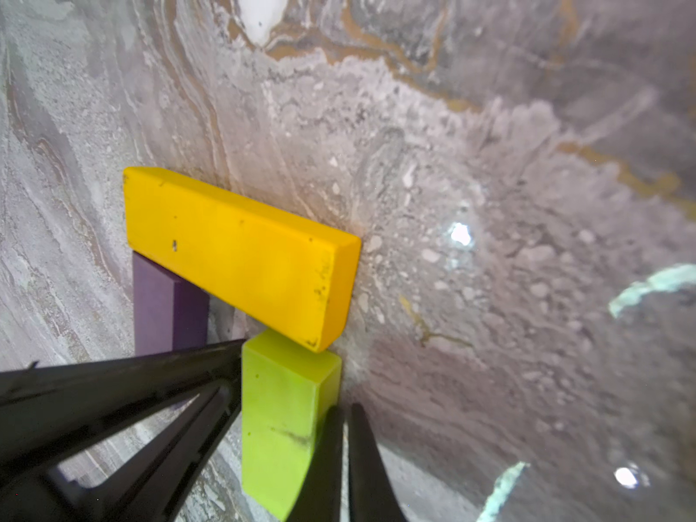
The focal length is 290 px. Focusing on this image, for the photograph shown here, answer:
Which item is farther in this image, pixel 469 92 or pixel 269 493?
pixel 269 493

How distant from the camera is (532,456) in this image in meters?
0.074

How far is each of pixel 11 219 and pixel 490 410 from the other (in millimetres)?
320

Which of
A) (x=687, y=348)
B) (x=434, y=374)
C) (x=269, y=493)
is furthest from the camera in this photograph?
(x=269, y=493)

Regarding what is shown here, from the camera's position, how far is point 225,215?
8.4cm

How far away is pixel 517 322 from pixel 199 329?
114mm

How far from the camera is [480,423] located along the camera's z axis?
0.258 ft

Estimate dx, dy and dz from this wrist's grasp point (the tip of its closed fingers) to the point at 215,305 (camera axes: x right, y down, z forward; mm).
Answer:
(-54, -32, 24)

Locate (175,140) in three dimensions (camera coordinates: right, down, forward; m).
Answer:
(-0.066, -0.043, 0.109)

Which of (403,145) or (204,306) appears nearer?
(403,145)

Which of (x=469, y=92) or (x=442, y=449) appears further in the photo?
(x=442, y=449)

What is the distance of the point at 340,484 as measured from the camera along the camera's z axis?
0.082 meters

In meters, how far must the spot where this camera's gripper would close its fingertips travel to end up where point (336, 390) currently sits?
0.011

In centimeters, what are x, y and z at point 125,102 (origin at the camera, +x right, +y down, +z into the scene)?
(-9.2, -6.1, 11.8)

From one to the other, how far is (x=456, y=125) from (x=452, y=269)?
0.102 feet

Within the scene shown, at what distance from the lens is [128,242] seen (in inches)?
4.40

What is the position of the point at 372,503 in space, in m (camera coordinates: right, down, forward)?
(0.005, 0.047, 0.061)

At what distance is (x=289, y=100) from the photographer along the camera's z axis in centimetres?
8.3

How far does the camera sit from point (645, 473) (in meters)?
0.064

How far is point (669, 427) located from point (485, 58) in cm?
7.9

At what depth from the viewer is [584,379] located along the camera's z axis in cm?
6.5

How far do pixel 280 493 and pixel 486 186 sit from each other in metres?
0.112

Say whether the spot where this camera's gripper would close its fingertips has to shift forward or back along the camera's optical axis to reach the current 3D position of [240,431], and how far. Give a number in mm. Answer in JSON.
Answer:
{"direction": "forward", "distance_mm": 36}

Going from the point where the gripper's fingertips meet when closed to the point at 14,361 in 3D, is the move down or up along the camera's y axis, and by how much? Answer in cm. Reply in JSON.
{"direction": "down", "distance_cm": 4.5}

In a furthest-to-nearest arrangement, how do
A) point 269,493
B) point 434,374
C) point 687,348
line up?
point 269,493 > point 434,374 > point 687,348

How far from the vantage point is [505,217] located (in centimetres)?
6.5

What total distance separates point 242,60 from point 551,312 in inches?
4.13
